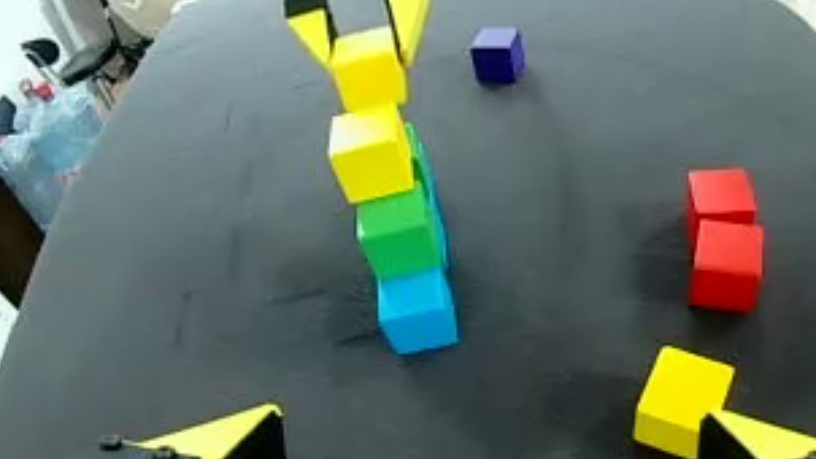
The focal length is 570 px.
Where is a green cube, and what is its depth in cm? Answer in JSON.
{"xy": [393, 225], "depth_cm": 24.1}
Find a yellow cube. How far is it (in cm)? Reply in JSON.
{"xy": [368, 141], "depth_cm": 23.5}
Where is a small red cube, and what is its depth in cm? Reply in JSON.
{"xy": [728, 249], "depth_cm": 23.9}
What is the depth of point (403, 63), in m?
0.273
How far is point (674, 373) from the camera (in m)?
0.202
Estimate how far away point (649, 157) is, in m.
0.334
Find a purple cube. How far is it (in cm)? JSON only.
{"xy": [501, 60], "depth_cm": 40.2}
